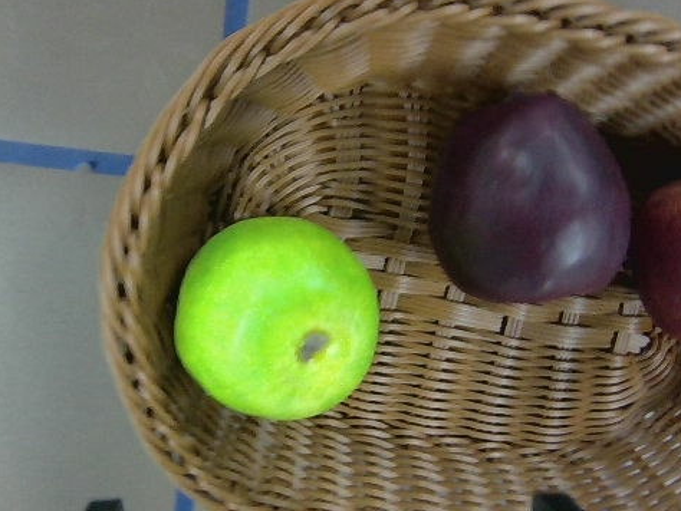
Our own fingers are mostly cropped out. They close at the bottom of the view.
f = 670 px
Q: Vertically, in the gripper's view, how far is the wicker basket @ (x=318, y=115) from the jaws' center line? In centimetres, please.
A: Up: 11.0 centimeters
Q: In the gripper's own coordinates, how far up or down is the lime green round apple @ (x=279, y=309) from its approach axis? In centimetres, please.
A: Up: 3.3 centimeters
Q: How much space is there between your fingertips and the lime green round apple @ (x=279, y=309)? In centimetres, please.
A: 9.8 centimeters
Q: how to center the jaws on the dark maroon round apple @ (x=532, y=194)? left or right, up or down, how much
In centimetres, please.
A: Right: 8.3 centimeters and up: 7.5 centimeters
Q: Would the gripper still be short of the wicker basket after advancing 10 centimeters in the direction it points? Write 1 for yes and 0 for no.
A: 1
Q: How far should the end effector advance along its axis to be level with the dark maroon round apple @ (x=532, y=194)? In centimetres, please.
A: 9.6 centimeters
